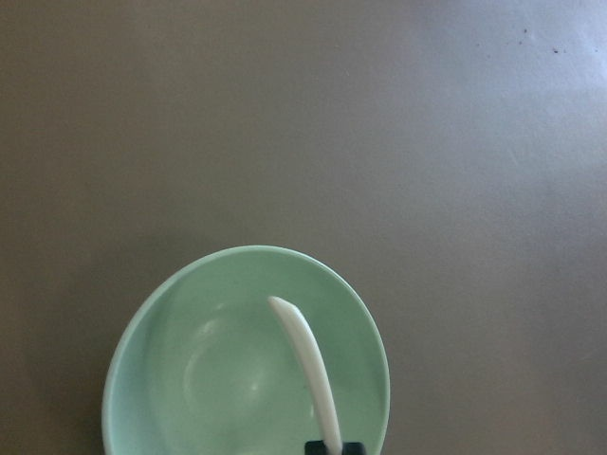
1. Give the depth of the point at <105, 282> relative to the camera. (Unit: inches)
9.0 inches.
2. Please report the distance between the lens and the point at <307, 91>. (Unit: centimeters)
30.6 centimeters.
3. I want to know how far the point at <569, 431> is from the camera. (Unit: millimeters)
346 millimeters.
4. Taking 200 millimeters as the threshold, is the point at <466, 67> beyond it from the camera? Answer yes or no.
Yes.
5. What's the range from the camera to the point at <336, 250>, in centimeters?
29.0 centimeters.
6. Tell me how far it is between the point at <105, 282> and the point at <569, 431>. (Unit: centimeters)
35.9 centimeters.
